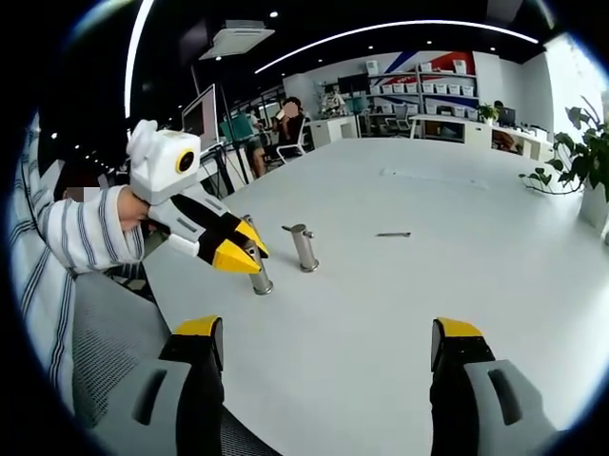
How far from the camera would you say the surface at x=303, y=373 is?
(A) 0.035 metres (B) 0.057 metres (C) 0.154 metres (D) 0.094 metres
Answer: C
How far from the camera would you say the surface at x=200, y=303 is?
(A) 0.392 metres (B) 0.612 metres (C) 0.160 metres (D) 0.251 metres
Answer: D
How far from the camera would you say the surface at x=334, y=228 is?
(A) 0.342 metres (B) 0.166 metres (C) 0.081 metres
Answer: A
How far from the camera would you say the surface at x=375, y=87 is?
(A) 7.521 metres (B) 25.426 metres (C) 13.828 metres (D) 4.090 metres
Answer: D
